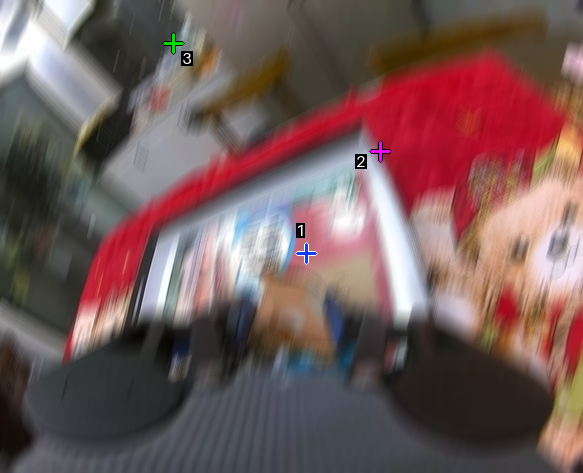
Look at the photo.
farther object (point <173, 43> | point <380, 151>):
point <173, 43>
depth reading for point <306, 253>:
241 millimeters
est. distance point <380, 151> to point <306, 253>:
135 millimeters
